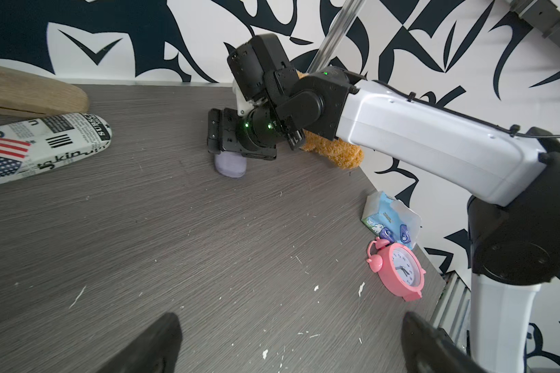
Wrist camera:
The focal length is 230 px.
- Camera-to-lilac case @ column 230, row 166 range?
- Approximately 44.1 centimeters.
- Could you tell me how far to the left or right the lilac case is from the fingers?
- That's 10.4 centimeters left.
